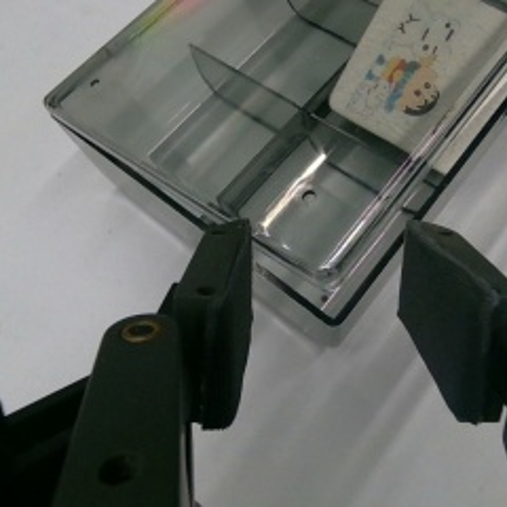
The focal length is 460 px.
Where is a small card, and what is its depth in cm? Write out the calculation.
Location: (434, 43)
Edge pixels: (365, 32), (472, 92)
Size in pixels = sqrt((472 - 365)**2 + (92 - 32)**2) = 123 px
Actual size ~ 4.5 cm
Depth = focal length * actual size / size in pixels = 460 * 4.5 / 123 = 16.8 cm
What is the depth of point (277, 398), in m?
0.15
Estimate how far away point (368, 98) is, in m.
0.17
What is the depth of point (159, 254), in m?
0.18
